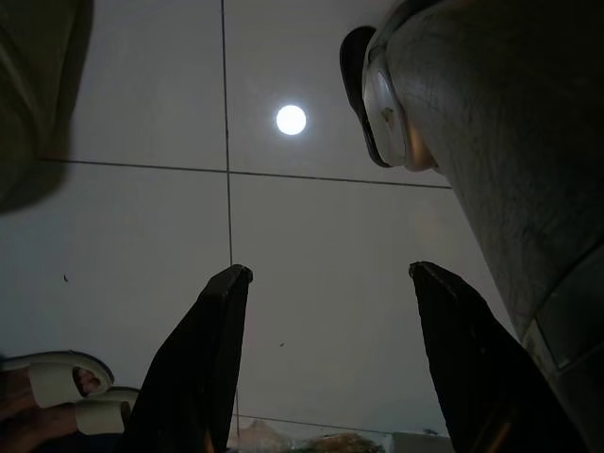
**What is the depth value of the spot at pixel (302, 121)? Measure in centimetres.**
around 61.2 cm

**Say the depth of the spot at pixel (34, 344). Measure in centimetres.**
around 85.0 cm

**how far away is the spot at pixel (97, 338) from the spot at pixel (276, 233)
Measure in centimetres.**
around 48.4 cm

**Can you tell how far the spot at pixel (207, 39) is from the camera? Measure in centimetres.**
around 57.9 cm

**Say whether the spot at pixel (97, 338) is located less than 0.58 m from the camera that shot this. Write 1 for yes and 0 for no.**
0

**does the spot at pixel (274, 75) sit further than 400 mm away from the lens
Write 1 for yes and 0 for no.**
1

